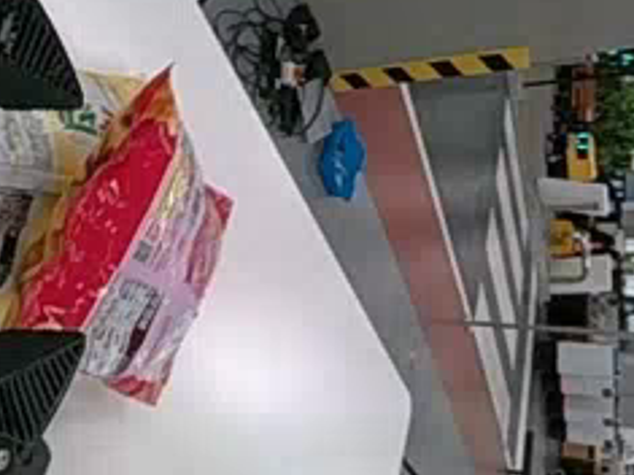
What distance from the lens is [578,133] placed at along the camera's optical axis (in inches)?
390.37

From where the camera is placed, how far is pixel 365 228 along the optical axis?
114.50 inches

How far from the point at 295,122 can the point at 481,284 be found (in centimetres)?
394.9

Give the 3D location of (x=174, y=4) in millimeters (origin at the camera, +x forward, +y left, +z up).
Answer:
(515, 130, 211)

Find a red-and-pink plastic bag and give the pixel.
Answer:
(163, 279)

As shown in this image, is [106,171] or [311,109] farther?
[311,109]

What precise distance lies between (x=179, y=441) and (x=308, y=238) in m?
0.31

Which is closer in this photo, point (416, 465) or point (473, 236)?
point (416, 465)

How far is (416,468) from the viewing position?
372.7 centimetres

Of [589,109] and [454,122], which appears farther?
[589,109]

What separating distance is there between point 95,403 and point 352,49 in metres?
2.10

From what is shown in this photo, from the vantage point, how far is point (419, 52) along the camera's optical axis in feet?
7.39

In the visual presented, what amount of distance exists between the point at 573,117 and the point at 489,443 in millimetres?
6291

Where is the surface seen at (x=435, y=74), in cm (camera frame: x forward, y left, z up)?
(230.2, -46.0, 64.0)

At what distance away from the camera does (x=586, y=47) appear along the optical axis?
6.745 ft

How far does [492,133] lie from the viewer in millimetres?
6236

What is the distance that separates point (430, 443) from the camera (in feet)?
13.01

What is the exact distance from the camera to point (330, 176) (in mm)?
2426
